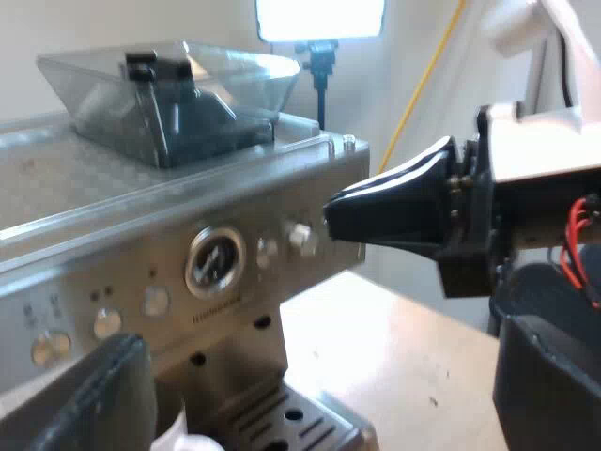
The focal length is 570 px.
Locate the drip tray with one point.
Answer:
[300,423]

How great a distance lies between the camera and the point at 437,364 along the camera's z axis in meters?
0.714

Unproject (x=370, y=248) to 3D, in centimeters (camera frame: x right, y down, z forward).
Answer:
(18.5, 2.5, 168.9)

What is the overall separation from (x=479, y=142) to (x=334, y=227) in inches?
3.31

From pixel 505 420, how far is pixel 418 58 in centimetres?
135.5

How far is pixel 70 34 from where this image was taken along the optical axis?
1.038 meters

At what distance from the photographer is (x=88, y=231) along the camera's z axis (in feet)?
0.957

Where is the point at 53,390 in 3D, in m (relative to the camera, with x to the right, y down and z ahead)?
(-0.040, 0.024, 0.090)

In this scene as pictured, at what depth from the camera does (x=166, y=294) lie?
0.331 m

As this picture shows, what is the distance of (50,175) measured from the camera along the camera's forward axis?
14.57 inches

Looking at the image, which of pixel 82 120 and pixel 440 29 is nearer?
pixel 82 120

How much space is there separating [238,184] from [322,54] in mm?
946

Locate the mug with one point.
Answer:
(192, 438)

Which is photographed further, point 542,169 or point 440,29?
point 440,29

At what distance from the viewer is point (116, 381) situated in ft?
0.322

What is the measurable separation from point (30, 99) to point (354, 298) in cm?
68.1

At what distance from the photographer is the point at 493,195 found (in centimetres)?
24.1

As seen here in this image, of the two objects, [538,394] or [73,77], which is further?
[73,77]

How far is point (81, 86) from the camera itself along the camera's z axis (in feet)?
1.353
